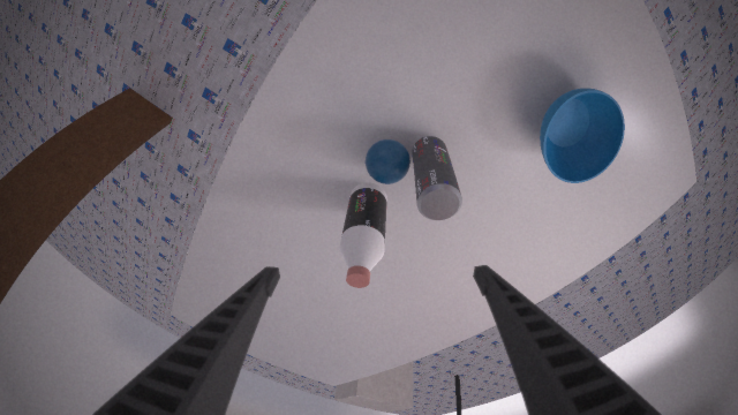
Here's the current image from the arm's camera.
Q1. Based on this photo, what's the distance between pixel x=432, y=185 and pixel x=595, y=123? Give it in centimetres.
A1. ~30.5 cm.

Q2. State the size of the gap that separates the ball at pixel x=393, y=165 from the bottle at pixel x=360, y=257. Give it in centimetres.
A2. ~3.2 cm.

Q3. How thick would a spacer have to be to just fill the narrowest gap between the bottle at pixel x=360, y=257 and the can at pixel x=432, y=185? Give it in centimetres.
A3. ~7.4 cm.

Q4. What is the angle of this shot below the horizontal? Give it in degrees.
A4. ~51 deg.

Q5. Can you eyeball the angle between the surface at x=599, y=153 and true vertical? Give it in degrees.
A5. ~23 deg.

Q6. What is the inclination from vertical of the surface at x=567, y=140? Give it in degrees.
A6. ~89 deg.

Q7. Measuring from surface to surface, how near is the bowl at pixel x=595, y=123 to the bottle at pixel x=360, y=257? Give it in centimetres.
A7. ~24.9 cm.

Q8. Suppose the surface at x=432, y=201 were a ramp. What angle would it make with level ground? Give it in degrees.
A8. ~0 deg.

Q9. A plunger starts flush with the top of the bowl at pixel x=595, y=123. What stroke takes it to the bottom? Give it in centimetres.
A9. ~5.8 cm.

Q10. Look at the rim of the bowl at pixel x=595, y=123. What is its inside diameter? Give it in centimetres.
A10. ~14.0 cm.

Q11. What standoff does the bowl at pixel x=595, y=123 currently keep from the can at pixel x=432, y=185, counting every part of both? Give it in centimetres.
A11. ~13.0 cm.

